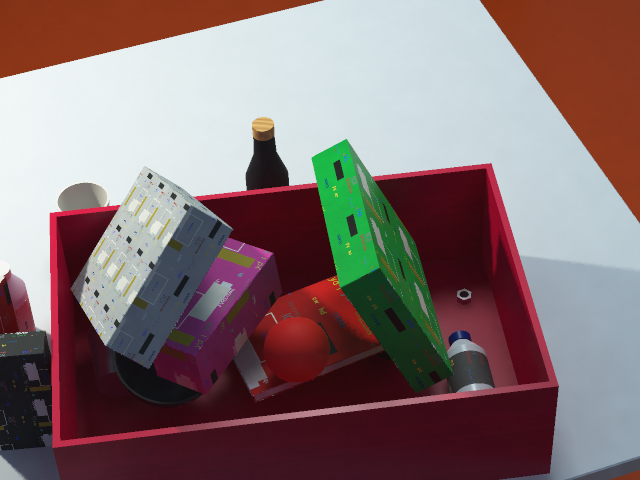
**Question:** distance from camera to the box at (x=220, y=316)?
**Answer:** 2.03 meters

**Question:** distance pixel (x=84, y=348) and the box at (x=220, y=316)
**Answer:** 0.29 meters

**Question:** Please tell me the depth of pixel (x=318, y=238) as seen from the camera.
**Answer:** 2.27 meters

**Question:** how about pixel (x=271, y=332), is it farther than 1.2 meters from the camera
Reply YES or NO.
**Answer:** YES

